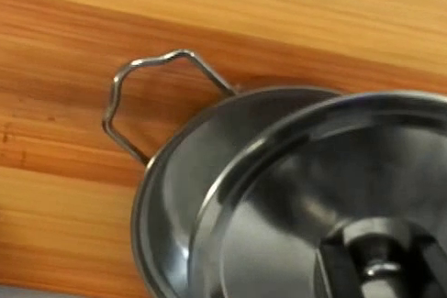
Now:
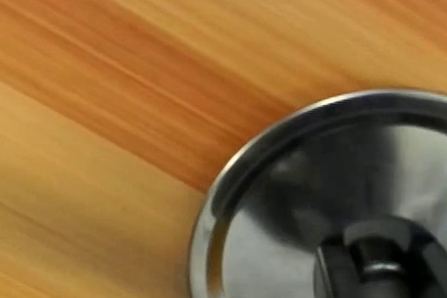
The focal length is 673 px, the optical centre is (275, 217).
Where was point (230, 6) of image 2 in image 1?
out of view
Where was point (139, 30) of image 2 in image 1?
out of view
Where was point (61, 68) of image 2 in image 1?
out of view
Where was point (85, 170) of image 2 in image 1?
out of view
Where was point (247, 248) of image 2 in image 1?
moved
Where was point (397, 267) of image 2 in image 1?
on the gripper
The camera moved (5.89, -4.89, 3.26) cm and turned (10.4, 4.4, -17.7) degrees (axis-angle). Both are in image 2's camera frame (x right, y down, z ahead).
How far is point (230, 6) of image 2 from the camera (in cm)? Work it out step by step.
Same point in image 1: out of view, so can't triangulate
Estimated depth ≈ 15.5 cm
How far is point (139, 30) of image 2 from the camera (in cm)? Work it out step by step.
Same point in image 1: out of view, so can't triangulate
Estimated depth ≈ 15.7 cm
